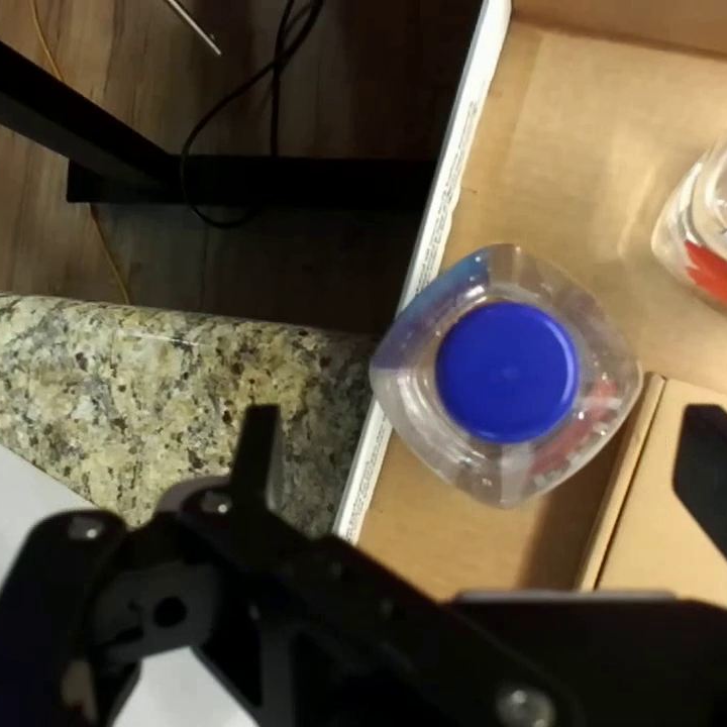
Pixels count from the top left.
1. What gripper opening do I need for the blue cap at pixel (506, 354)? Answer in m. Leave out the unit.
0.029
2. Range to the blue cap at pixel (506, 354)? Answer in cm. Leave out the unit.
15.1
